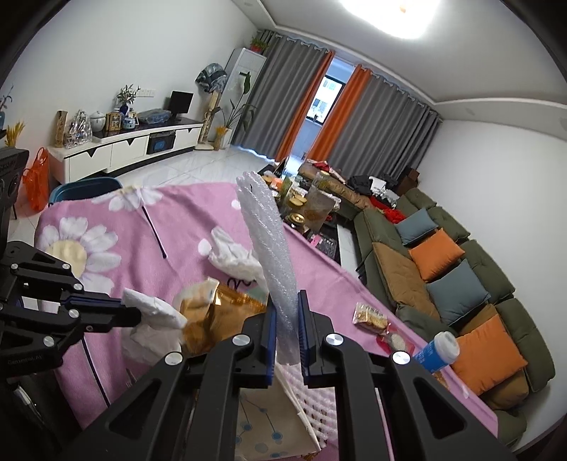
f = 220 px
Camera-to-white cap at 448,347 range? (Unit: cm)

25.0 cm

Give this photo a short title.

Cluttered table in a living room

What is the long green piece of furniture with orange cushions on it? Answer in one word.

Sofa

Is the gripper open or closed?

The black gripper fingers look closed, or nearly so.

Does the point at 273,255 lie farther from the camera than the biscuit packet at 370,316? True or false?

false

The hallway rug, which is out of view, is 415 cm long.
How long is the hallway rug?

The hallway rug is 415 cm long.

